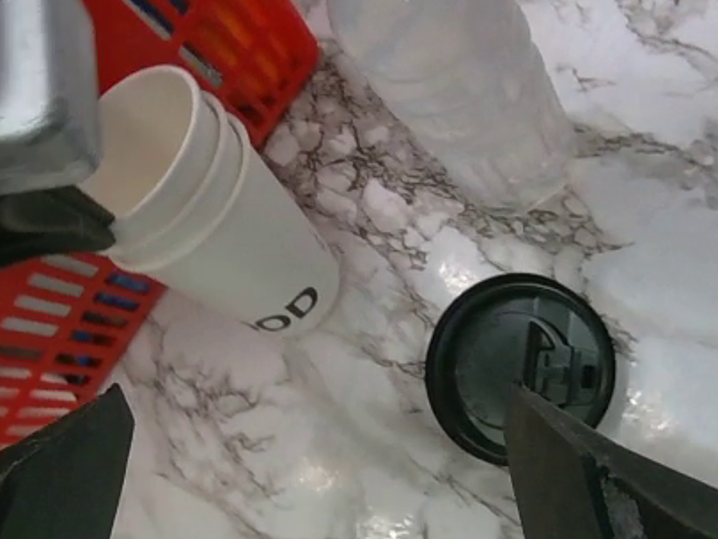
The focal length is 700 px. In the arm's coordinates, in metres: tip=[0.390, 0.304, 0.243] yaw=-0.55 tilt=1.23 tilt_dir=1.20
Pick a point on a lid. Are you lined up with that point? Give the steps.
Lid: at (518, 330)
Going straight down, the gripper lands at: (540, 488)
Offset right in the image: about 0.001 m
Offset up in the image: about 0.075 m
Image right, in the arm's axes = (cos(yaw), sin(yaw)) = (cos(-0.55), sin(-0.55)) = (0.853, -0.523)
Image up, in the arm's axes = (-sin(yaw), cos(yaw)) = (0.523, 0.853)
Move = offset right * image right + offset up * image up = 0.001 * (0.853, -0.523) + 0.075 * (0.523, 0.853) = (0.040, 0.063) m
Target = tip + move = (0.390, 0.304) + (0.040, 0.063) = (0.430, 0.367) m
Length of the move = sqrt(0.040^2 + 0.063^2) = 0.075 m
Lined up (within 0.02 m)? 0.075 >= 0.02, so no
